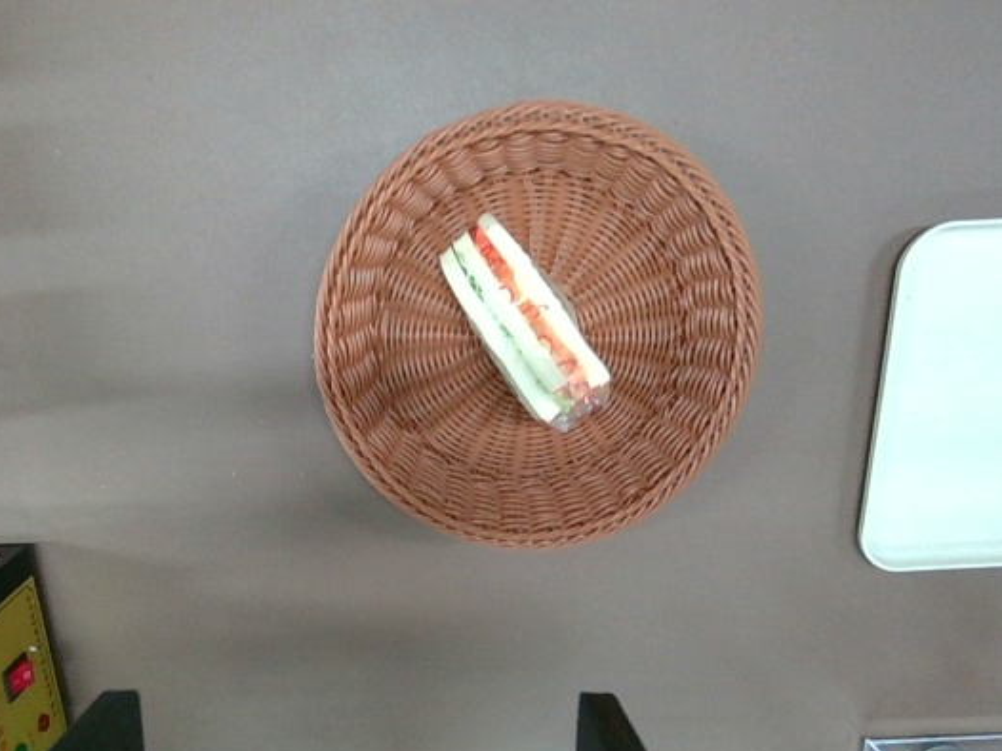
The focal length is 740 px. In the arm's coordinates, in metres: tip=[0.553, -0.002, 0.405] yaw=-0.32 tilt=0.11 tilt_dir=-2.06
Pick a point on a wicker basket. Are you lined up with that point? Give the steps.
Wicker basket: pixel (602, 199)
Where the gripper would land: (410, 391)
Gap right in the image: about 0.132 m
Gap up in the image: about 0.131 m
Image right, in the arm's axes = (cos(yaw), sin(yaw)) = (cos(-0.32), sin(-0.32)) = (0.949, -0.315)
Image up, in the arm's axes = (-sin(yaw), cos(yaw)) = (0.315, 0.949)
Move = gap right * image right + gap up * image up = 0.132 * (0.949, -0.315) + 0.131 * (0.315, 0.949) = (0.167, 0.083) m
Goal = tip + move = (0.553, -0.002) + (0.167, 0.083) = (0.720, 0.081) m
Length of the move = sqrt(0.167^2 + 0.083^2) = 0.186 m
Lined up (within 0.02 m)? 0.186 >= 0.02, so no
